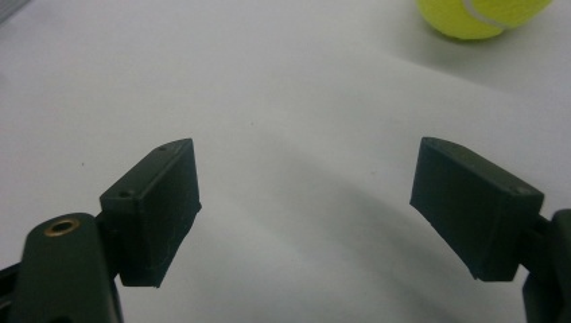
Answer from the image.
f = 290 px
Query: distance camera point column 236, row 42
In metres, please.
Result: 0.204 m
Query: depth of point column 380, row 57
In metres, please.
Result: 0.169 m
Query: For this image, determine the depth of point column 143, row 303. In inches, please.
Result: 5.3 in
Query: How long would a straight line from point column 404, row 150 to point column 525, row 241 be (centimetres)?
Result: 7.8 cm
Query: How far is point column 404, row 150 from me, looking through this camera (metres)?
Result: 0.141 m
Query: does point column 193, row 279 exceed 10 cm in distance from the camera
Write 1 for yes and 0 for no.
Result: 1
